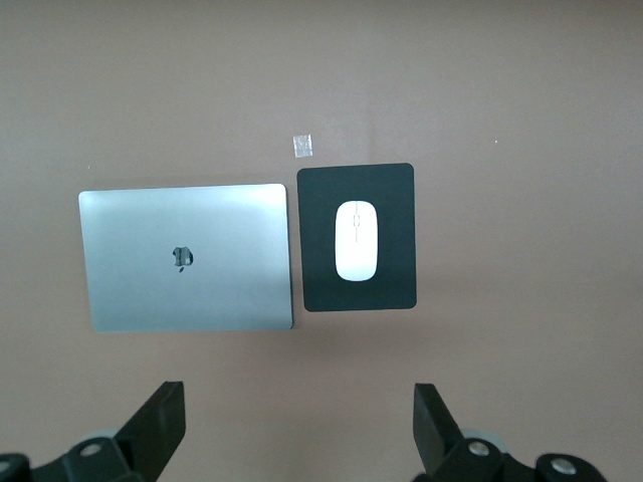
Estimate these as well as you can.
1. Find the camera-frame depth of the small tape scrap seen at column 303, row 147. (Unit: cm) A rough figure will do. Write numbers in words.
Fifty-four centimetres
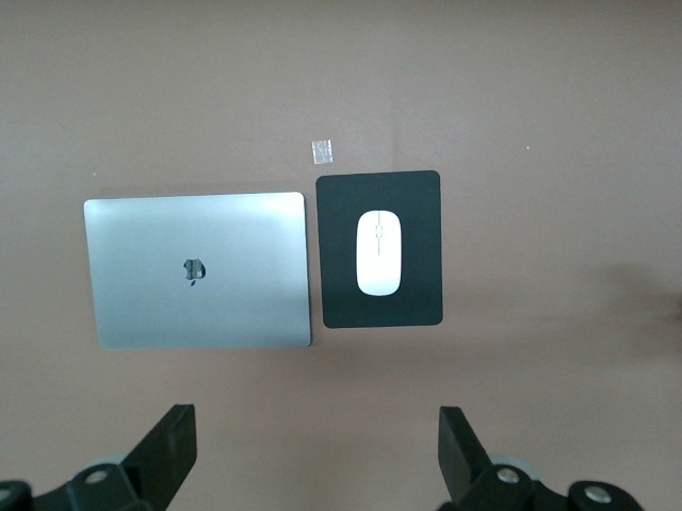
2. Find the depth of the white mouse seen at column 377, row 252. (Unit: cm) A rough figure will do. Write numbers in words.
Fifty-five centimetres
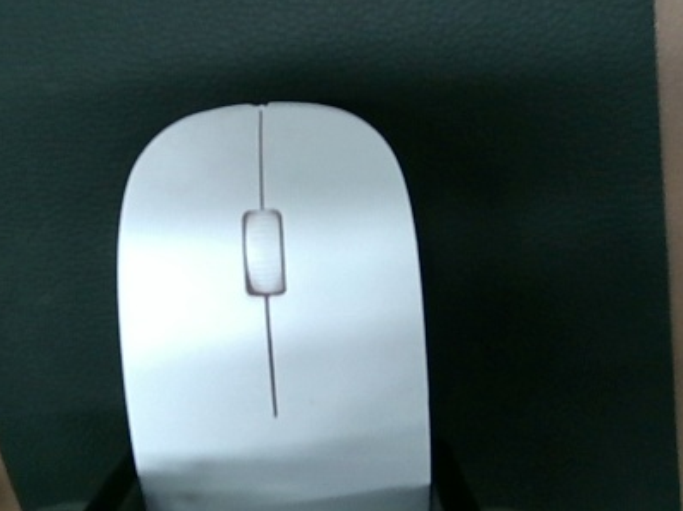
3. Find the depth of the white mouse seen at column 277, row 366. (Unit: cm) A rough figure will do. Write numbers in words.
Thirteen centimetres
